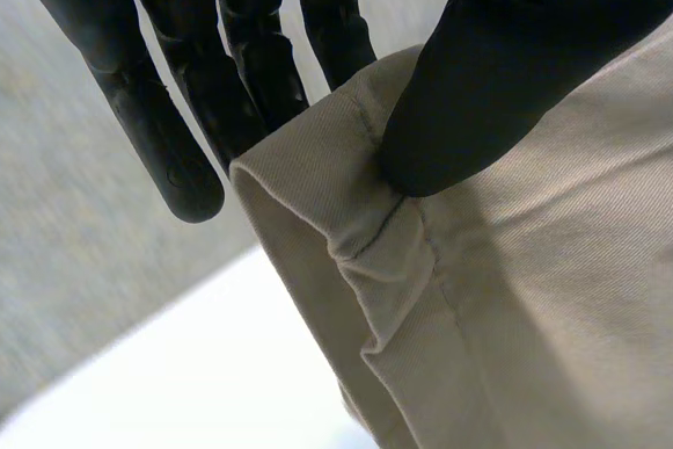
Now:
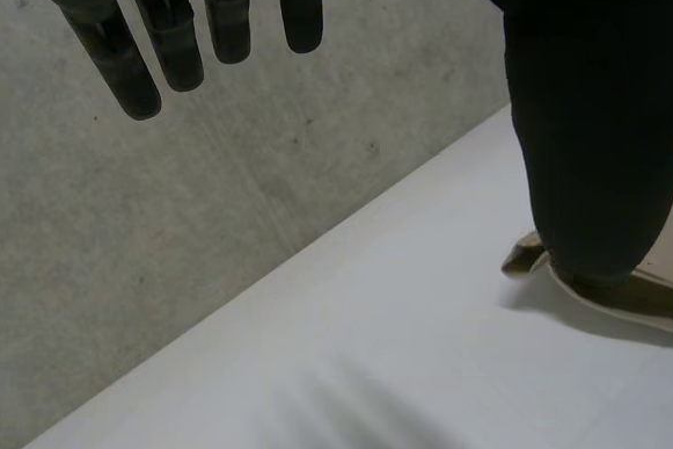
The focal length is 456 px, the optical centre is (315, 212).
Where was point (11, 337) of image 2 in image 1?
[47, 289]
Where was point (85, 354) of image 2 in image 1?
[110, 305]
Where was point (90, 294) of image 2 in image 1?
[115, 254]
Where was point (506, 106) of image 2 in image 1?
hidden
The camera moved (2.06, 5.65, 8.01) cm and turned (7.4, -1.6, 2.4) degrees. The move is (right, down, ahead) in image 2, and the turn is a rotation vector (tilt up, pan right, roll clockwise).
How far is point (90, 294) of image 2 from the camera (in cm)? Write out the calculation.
Match in image 1: (115, 254)
Lens distortion: small
With the camera's turn undone = (115, 254) rotated by (-7.4, 1.6, -2.4) degrees = (129, 322)
Parallax in x = 129 - 90 = 39 px
Pixels from centre = 129 - 315 = -186 px
Depth = (focal length * move right - pixels from centre * move ahead) / parallax = (456 * 2.06 - (-186) * 8.01) / 39 = (939.36 - (-1489.86)) / 39 = 2429.22 / 39 = 62.3 cm
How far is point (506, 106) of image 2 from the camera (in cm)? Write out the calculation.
Match in image 1: hidden, so can't triangulate
Estimated depth ~ 86.4 cm
